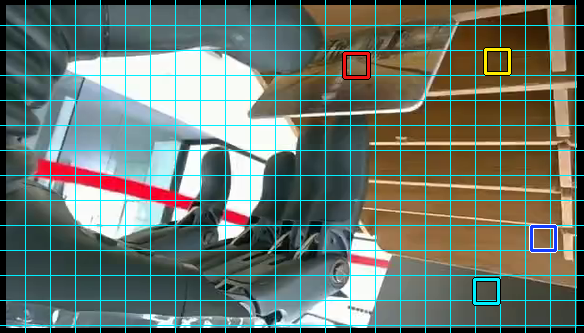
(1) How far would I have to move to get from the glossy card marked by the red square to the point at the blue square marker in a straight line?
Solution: 5.3 inches.
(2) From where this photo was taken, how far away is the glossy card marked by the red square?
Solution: 4.7 inches.
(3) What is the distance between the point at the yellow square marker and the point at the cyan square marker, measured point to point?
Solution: 7.3 inches.
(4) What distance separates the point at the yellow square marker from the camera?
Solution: 4.9 inches.
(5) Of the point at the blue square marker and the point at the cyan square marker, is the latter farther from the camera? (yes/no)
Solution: Yes.
